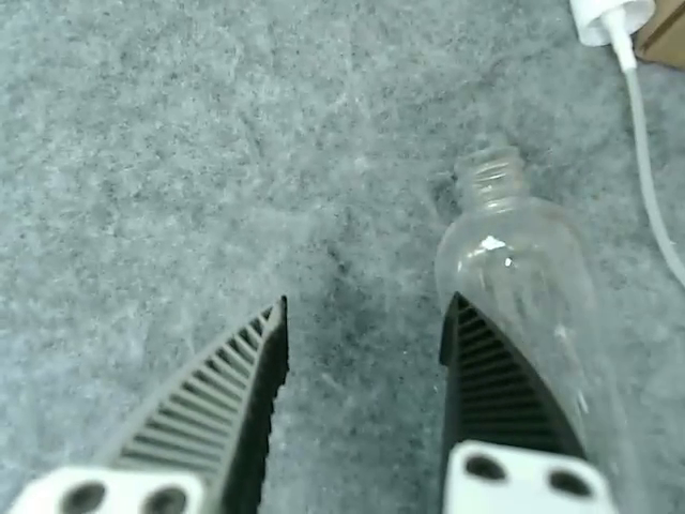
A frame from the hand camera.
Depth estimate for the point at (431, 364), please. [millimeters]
161 millimeters
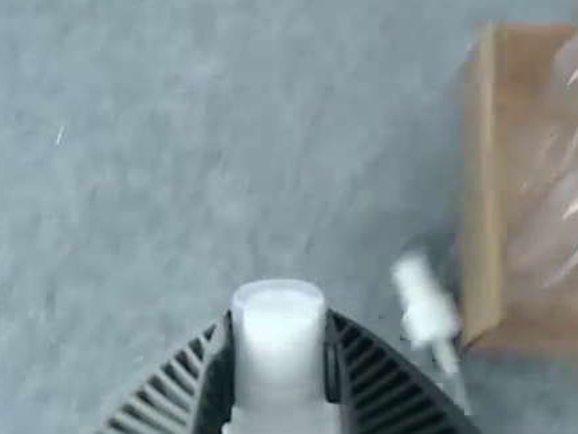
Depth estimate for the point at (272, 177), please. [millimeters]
311 millimeters
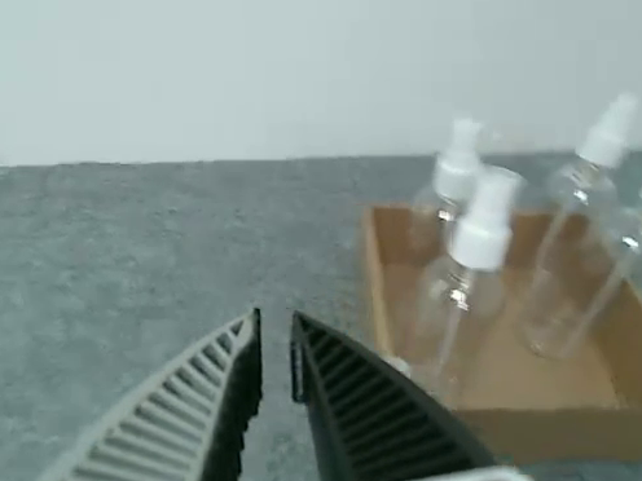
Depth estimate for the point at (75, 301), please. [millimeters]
359 millimeters
